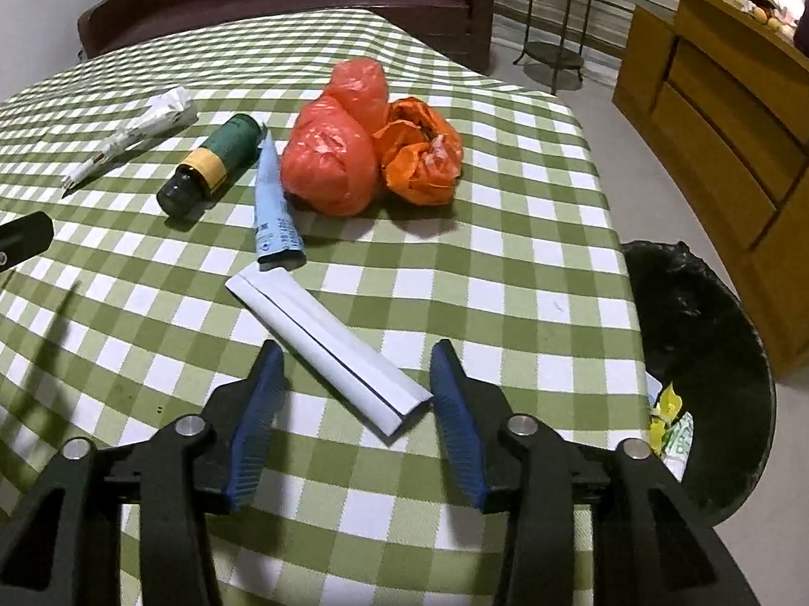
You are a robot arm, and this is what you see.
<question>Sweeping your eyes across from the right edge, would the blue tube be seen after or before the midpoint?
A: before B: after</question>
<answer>B</answer>
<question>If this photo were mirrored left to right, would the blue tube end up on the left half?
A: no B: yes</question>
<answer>A</answer>
